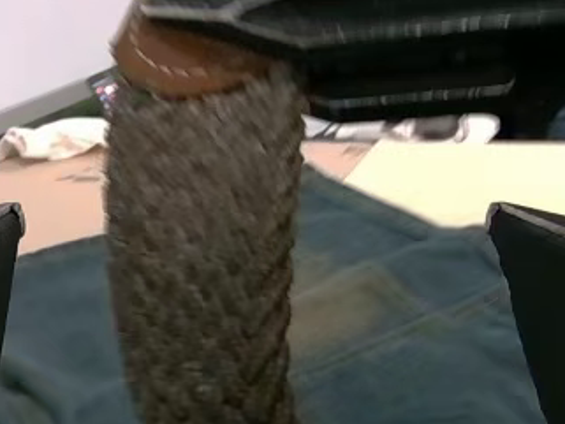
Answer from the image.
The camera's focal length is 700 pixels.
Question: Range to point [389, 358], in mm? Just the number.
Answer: 334

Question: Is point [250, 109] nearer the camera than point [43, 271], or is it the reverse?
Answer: point [250, 109]

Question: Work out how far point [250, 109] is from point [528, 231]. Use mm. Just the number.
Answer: 40

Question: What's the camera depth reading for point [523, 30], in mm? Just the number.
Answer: 87

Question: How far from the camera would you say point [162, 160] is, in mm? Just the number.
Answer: 96

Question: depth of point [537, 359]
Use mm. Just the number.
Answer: 98

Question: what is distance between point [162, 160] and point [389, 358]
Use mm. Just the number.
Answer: 258

